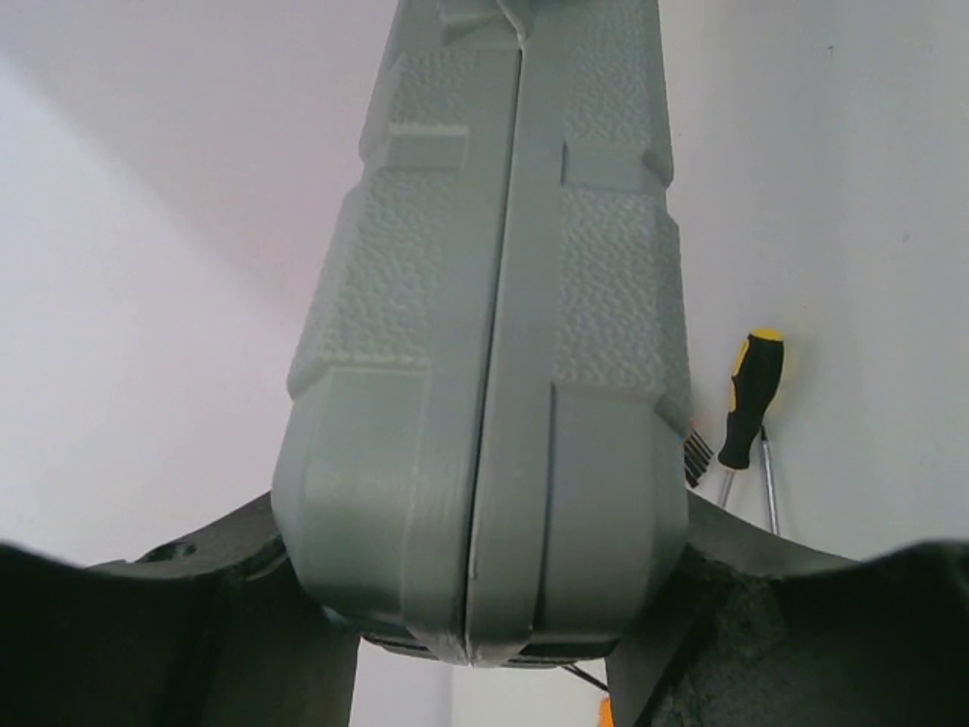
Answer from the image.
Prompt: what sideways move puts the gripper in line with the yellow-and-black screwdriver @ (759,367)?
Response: right 0.152 m

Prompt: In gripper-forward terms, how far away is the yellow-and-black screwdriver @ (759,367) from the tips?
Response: approximately 0.123 m

